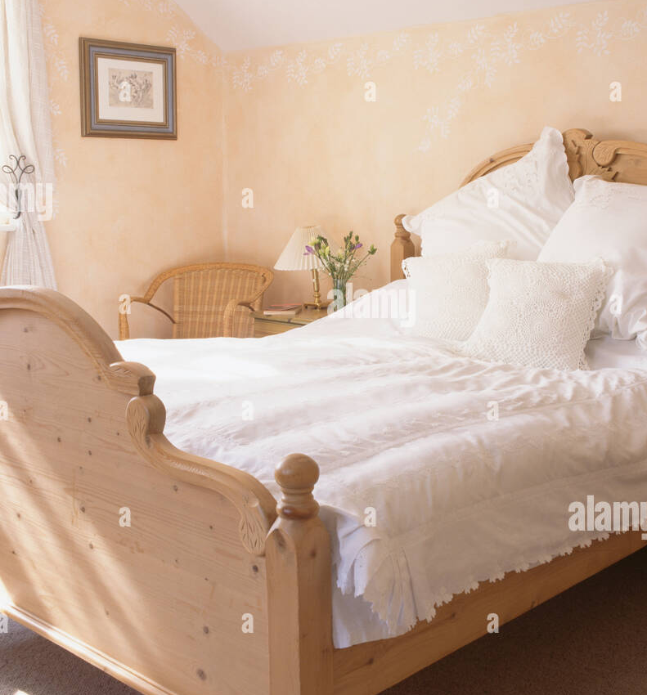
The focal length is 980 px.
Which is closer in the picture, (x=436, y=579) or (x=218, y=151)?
(x=436, y=579)

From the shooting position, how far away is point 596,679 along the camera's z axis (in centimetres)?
252

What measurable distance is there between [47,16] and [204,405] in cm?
282

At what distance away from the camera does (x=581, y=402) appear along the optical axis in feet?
8.46

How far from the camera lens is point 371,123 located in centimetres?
459

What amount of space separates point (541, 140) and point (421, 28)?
3.01 ft

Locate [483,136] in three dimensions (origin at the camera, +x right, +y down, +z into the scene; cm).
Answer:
(68, -89, 413)

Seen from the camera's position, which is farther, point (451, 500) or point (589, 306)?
point (589, 306)

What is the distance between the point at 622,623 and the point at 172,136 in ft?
11.1

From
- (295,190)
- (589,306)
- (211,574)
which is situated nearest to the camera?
(211,574)

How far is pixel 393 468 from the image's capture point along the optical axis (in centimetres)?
197

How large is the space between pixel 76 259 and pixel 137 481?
9.75ft

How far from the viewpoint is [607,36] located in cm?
368

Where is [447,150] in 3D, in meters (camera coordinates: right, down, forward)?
(0.54, -0.86, 4.28)

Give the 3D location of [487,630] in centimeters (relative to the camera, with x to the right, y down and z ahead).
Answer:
(36, 62, 213)

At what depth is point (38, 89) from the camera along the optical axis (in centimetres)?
453

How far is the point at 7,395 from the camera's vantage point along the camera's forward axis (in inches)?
93.8

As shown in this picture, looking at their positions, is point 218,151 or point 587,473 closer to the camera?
point 587,473

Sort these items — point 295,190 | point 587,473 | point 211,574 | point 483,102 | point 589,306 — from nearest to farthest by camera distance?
1. point 211,574
2. point 587,473
3. point 589,306
4. point 483,102
5. point 295,190

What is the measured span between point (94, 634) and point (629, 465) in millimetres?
1351

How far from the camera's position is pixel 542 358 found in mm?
2980

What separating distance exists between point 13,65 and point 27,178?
501 mm

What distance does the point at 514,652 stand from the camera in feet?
8.74
